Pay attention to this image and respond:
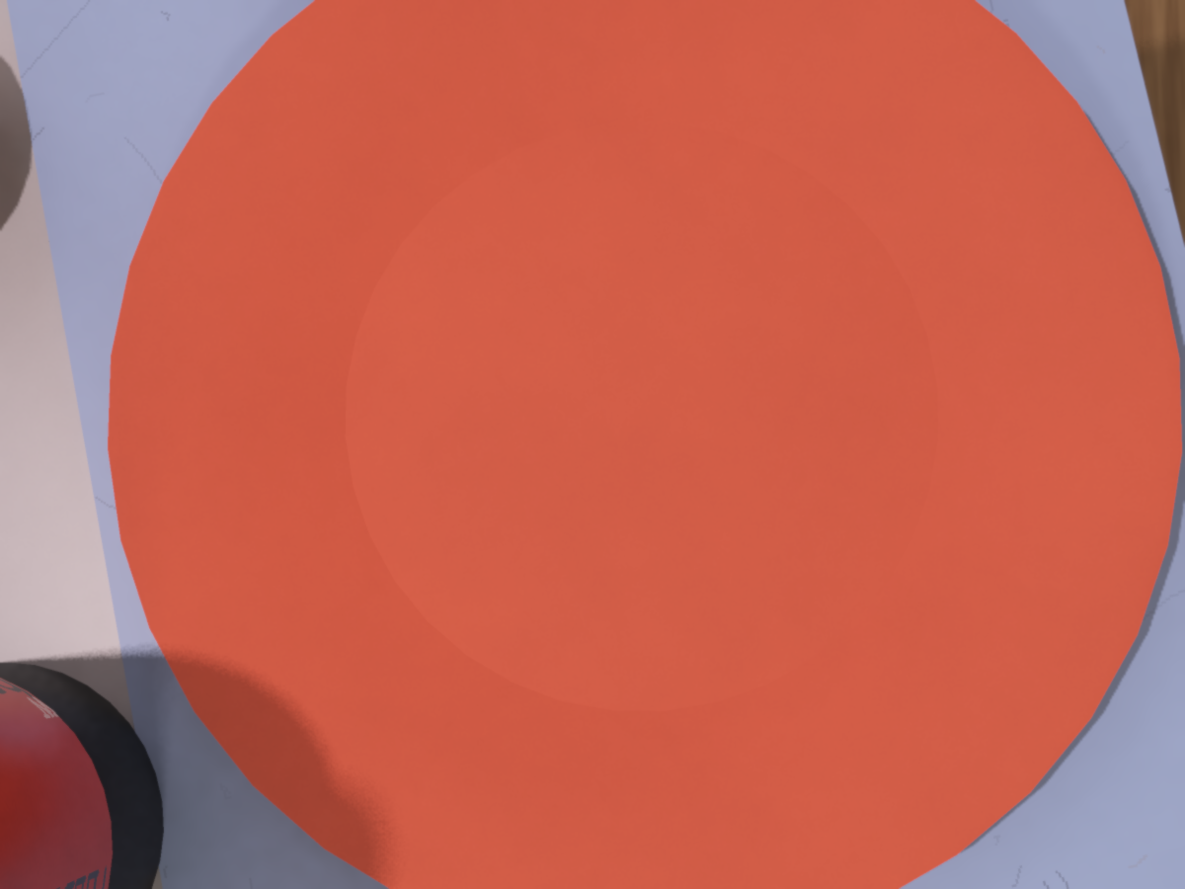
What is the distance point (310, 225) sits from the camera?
1.332 feet

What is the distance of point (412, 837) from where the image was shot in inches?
15.15

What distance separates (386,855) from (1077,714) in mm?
153

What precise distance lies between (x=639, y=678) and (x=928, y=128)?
0.142m

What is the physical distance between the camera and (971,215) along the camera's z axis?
1.320ft

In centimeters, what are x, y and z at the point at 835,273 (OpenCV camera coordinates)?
(5.6, -4.0, 40.8)

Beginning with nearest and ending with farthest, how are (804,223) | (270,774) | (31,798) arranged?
1. (31,798)
2. (270,774)
3. (804,223)

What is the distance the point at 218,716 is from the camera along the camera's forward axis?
0.386 meters

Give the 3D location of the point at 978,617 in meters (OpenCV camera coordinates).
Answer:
(0.086, 0.039, 0.393)

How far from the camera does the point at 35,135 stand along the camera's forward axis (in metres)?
0.421

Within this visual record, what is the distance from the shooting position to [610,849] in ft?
1.268

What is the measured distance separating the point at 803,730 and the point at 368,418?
122 mm

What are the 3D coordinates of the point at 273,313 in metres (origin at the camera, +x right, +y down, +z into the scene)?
(-0.073, -0.030, 0.404)

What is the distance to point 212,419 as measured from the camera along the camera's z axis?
1.308 ft

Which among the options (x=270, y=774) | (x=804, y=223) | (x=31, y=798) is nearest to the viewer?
(x=31, y=798)

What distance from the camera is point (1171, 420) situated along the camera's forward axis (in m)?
0.387

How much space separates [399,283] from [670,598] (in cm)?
9.6

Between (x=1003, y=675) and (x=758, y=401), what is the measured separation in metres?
0.082

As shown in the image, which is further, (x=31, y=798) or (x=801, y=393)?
(x=801, y=393)

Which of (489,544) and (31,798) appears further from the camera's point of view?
(489,544)

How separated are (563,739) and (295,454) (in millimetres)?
89

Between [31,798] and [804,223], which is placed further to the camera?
[804,223]

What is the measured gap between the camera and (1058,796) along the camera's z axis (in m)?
0.399
